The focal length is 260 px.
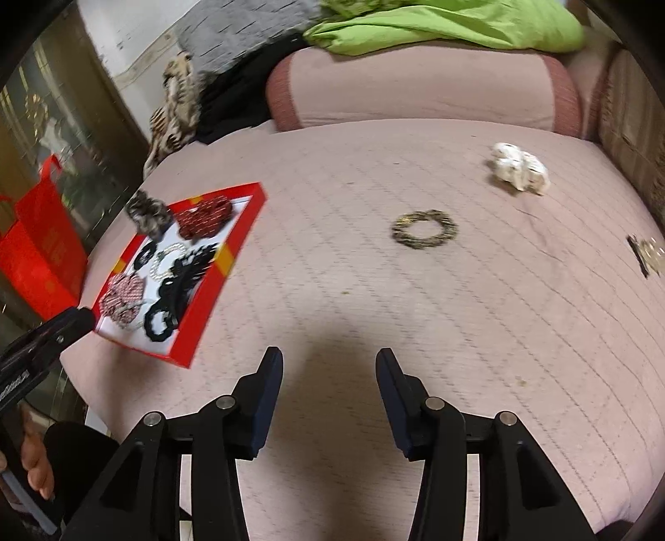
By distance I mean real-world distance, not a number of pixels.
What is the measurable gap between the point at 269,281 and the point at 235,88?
679 mm

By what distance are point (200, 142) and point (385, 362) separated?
2.881 feet

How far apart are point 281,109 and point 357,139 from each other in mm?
285

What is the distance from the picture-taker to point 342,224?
0.281 meters

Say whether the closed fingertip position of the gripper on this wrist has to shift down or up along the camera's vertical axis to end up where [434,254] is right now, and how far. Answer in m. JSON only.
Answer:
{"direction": "up", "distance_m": 0.068}

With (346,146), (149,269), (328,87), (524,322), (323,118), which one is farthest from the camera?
(323,118)

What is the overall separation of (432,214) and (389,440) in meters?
0.218

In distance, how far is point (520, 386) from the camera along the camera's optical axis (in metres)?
0.137

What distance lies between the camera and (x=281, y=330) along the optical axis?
0.220m

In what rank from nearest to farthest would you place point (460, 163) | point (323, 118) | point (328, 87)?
point (460, 163) < point (328, 87) < point (323, 118)

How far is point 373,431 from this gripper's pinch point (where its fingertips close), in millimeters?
72

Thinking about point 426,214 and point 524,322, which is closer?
point 524,322

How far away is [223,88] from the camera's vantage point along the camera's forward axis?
1.839 ft

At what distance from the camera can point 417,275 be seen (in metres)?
0.219

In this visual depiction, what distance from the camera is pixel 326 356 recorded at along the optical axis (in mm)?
196

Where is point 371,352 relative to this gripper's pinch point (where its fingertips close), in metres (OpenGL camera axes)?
(0.032, -0.013, -0.059)

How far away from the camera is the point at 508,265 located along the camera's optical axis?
0.195 metres

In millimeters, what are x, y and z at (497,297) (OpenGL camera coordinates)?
(143, -9, -182)

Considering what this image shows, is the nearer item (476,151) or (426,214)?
(426,214)

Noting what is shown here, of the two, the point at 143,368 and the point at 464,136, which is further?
the point at 464,136

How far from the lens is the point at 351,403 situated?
169mm

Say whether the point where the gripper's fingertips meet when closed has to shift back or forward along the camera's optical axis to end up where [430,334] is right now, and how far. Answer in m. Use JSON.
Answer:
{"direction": "forward", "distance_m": 0.054}

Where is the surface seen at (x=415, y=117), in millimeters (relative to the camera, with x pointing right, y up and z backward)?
(192, 376, -452)

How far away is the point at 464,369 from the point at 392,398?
105 mm

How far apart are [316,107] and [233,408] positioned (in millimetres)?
637

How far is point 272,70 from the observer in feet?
1.618

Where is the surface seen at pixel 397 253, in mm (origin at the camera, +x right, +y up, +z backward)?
(67, 33, -239)
